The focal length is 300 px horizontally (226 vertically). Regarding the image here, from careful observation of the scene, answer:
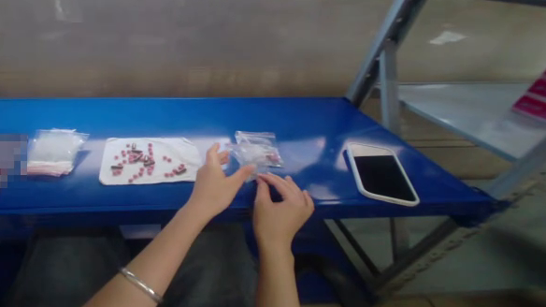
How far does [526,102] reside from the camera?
2.641ft

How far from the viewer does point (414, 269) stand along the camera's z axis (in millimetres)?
849

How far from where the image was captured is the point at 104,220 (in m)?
0.56

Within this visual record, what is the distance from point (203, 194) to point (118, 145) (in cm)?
23.2

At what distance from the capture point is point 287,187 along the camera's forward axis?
49.0cm

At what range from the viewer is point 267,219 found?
1.453ft

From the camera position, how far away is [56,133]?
45.8 cm

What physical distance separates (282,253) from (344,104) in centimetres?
61.3

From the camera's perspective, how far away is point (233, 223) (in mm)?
650

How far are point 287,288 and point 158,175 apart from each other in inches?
9.43

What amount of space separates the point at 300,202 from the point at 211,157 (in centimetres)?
14.0

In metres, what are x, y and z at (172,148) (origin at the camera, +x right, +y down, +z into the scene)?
(-0.179, -0.005, 0.545)

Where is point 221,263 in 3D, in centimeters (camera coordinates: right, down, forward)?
(-8.7, 21.7, 52.9)

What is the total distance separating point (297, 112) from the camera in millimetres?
866

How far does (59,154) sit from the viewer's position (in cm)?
44.1

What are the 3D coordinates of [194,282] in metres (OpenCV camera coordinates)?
(-0.120, 0.244, 0.500)

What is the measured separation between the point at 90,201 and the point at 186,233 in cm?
18.5
